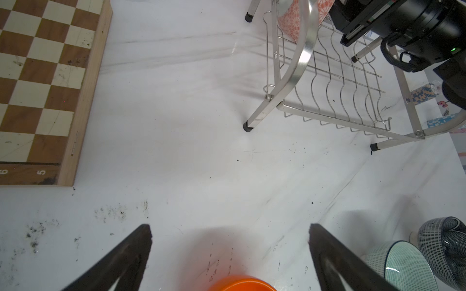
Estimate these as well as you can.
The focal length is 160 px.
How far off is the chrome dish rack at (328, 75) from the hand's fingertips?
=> about 0.409 meters
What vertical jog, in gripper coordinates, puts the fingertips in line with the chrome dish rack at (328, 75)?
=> up by 0.046 meters
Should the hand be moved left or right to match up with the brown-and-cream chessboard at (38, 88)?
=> left
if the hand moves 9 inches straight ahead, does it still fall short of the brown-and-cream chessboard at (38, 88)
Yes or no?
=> no
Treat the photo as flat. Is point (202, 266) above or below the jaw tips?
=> below
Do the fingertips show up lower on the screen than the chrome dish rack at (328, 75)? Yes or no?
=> yes
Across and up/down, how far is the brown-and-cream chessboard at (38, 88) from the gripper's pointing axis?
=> left by 0.197 meters, then up by 0.058 meters
